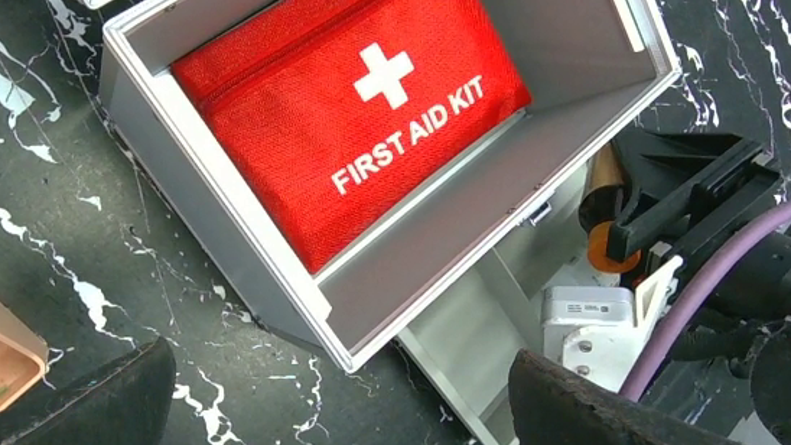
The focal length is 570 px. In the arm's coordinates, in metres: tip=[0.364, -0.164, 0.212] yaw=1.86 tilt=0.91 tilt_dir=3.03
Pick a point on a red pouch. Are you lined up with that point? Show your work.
Red pouch: pixel (344, 94)
Going straight down, the gripper lands at: (190, 301)
Error right in the image ~ 0.078 m
Error up in the image ~ 0.116 m
Image right, in the arm's axes = (cos(yaw), sin(yaw)) = (cos(1.86), sin(1.86)) = (-0.285, 0.958)
Image up, in the arm's axes = (-sin(yaw), cos(yaw)) = (-0.958, -0.285)
Move = error right * image right + error up * image up = 0.078 * (-0.285, 0.958) + 0.116 * (-0.958, -0.285) = (-0.133, 0.042) m
Goal = tip + move = (0.364, -0.164) + (-0.133, 0.042) = (0.231, -0.122) m
Distance to move = sqrt((-0.133)**2 + 0.042**2) = 0.139 m
Lined up (within 0.02 m)? 0.139 >= 0.02, so no
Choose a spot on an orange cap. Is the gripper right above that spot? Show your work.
Orange cap: pixel (596, 255)
Going straight down, the gripper lands at: (190, 301)
Error right in the image ~ 0.196 m
Error up in the image ~ 0.027 m
Image right, in the arm's axes = (cos(yaw), sin(yaw)) = (cos(1.86), sin(1.86)) = (-0.285, 0.958)
Image up, in the arm's axes = (-sin(yaw), cos(yaw)) = (-0.958, -0.285)
Move = error right * image right + error up * image up = 0.196 * (-0.285, 0.958) + 0.027 * (-0.958, -0.285) = (-0.082, 0.180) m
Goal = tip + move = (0.364, -0.164) + (-0.082, 0.180) = (0.282, 0.016) m
Distance to move = sqrt((-0.082)**2 + 0.180**2) = 0.198 m
Lined up (within 0.02 m)? 0.198 >= 0.02, so no
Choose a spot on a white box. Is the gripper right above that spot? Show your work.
White box: pixel (567, 0)
Going straight down, the gripper lands at: (190, 301)
Error right in the image ~ 0.200 m
Error up in the image ~ 0.174 m
Image right, in the arm's axes = (cos(yaw), sin(yaw)) = (cos(1.86), sin(1.86)) = (-0.285, 0.958)
Image up, in the arm's axes = (-sin(yaw), cos(yaw)) = (-0.958, -0.285)
Move = error right * image right + error up * image up = 0.200 * (-0.285, 0.958) + 0.174 * (-0.958, -0.285) = (-0.224, 0.142) m
Goal = tip + move = (0.364, -0.164) + (-0.224, 0.142) = (0.140, -0.022) m
Distance to move = sqrt((-0.224)**2 + 0.142**2) = 0.265 m
Lined up (within 0.02 m)? 0.265 >= 0.02, so no
